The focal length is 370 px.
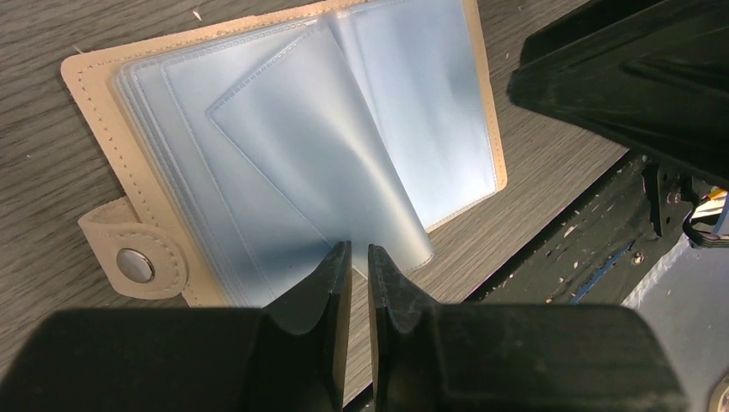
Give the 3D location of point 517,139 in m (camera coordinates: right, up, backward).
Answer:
(0.084, 0.037, -0.202)

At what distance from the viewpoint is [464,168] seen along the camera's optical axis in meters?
0.180

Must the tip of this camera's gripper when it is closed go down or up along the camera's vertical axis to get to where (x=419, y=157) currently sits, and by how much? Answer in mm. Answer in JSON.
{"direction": "up", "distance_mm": 40}

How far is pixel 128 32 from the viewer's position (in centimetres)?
10.9

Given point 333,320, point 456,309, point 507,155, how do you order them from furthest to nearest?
point 507,155
point 333,320
point 456,309

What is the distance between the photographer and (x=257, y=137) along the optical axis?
12.9 centimetres

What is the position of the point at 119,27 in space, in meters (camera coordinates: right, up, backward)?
(-0.072, 0.053, -0.108)

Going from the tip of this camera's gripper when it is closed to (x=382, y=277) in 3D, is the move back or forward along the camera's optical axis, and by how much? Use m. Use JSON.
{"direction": "back", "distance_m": 0.044}

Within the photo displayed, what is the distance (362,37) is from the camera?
0.142 meters

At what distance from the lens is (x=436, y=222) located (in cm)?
18.1

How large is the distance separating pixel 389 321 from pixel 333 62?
0.100 m

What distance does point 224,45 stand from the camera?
120 millimetres

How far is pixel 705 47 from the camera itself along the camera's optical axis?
0.105 metres

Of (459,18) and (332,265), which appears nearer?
(332,265)

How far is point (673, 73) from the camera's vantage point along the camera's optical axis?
111 mm

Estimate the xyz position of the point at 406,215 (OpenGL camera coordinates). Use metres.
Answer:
(0.018, -0.004, -0.161)

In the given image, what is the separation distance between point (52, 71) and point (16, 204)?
39 millimetres

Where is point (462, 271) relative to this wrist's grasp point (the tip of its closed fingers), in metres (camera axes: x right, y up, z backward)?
(0.056, -0.017, -0.051)

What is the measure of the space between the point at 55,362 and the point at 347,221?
0.120 metres

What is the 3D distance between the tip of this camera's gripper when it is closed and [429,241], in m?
0.046

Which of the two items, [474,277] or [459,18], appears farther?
[474,277]

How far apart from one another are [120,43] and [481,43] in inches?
5.66

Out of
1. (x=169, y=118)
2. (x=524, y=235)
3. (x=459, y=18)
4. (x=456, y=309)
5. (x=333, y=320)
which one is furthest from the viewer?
(x=524, y=235)

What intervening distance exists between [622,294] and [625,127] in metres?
0.224

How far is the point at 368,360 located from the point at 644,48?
16.3 cm

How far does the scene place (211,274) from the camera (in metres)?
0.133

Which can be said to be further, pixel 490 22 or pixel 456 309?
pixel 490 22
